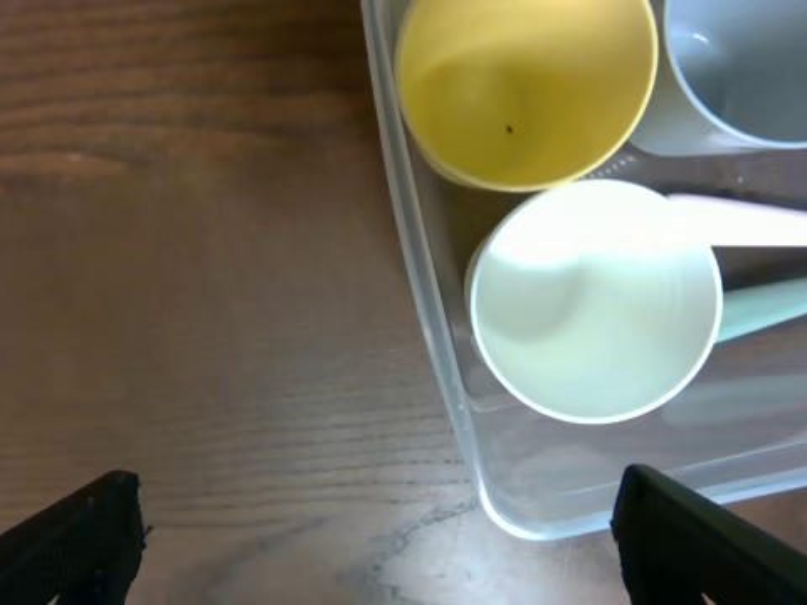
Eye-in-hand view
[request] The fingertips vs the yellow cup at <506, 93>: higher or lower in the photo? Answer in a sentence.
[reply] In the photo, the fingertips appear lower than the yellow cup at <506, 93>.
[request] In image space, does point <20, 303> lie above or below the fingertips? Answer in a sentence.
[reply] In the image, point <20, 303> is above the fingertips.
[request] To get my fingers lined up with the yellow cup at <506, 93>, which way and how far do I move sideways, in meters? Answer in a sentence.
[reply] Measured left/right from the fingertips, the yellow cup at <506, 93> sits 0.060 m to the right.
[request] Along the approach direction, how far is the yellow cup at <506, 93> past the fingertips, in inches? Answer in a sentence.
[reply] Looking down the gripper's axis, the fingertips are behind the yellow cup at <506, 93> by 7.0 in.
